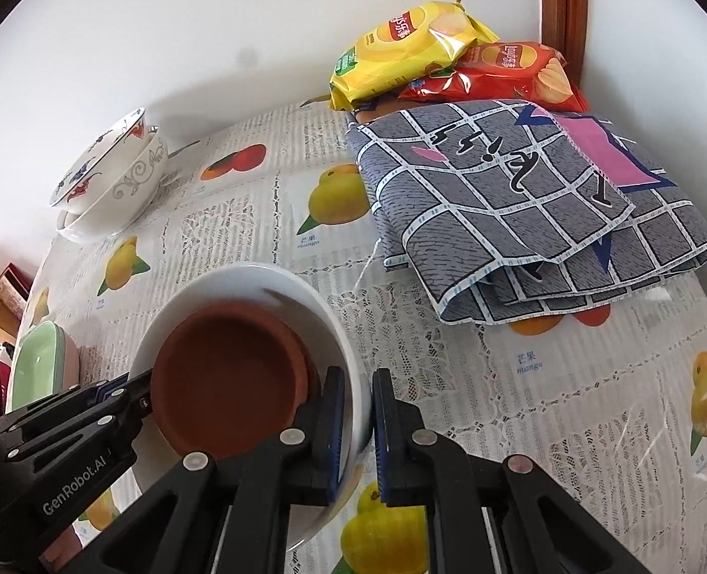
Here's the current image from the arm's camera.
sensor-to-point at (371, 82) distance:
10.4 inches
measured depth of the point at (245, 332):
4.8 inches
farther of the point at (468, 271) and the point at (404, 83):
The point at (404, 83)
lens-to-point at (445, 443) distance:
2.8 inches
